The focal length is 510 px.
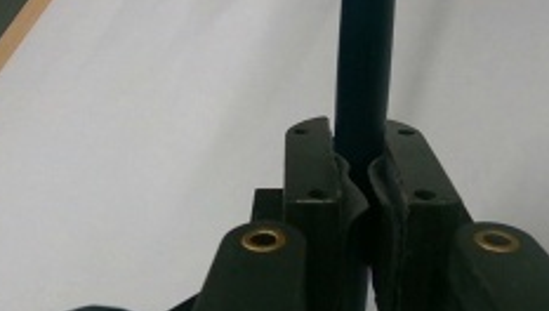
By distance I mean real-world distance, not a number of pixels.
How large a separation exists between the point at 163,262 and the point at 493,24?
5.57 inches

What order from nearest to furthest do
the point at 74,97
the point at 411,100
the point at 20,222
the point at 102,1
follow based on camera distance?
the point at 411,100
the point at 20,222
the point at 74,97
the point at 102,1

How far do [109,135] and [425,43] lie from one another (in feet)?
0.497

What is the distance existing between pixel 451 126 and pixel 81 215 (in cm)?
16.0

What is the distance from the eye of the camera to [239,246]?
7.1 cm

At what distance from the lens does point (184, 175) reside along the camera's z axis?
0.678 ft

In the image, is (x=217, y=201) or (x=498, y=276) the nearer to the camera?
(x=498, y=276)

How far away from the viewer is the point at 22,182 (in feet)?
0.880

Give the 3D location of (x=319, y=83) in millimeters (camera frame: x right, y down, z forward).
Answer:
(17, -27, 195)

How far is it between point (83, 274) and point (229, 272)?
16.0cm

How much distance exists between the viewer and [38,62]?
332mm

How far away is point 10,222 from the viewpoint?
0.253m

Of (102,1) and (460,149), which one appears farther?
(102,1)

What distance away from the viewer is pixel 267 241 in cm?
7.4

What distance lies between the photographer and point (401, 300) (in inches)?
3.04

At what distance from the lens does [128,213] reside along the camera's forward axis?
212 mm

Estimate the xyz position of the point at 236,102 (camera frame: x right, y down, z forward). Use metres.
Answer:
(-0.015, -0.021, 0.214)
